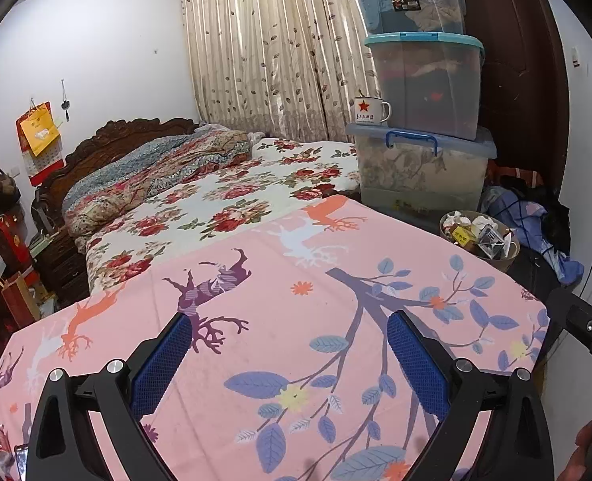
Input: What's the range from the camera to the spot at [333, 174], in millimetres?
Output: 1043 mm
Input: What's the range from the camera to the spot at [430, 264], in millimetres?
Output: 376 mm
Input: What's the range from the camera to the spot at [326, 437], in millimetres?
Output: 178 mm
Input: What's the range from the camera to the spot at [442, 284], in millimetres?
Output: 332 mm
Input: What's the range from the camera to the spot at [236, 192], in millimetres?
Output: 1046 mm
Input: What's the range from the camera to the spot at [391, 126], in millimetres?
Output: 671 mm
